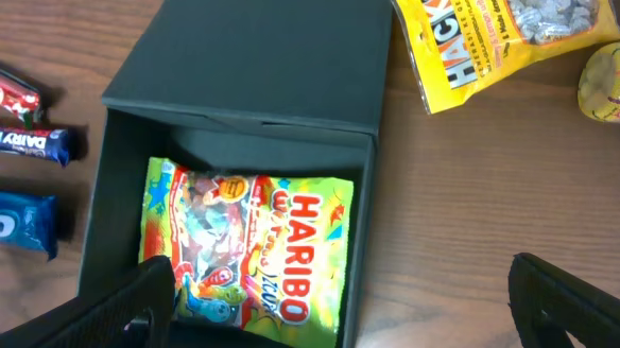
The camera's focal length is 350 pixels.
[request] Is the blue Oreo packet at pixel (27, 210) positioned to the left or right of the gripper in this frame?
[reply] left
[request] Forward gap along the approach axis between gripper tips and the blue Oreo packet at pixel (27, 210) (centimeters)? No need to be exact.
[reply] 18
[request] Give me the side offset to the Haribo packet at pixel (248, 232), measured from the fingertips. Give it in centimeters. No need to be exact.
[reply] left: 7
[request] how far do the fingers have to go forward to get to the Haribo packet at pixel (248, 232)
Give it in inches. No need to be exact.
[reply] 6
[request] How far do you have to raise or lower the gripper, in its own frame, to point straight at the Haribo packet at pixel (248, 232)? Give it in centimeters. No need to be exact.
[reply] down: 10
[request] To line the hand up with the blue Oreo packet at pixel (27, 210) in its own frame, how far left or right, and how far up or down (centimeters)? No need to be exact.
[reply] left: 28, down: 10
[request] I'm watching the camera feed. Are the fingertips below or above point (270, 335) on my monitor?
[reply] above
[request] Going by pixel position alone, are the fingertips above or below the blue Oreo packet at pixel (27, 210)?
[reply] below
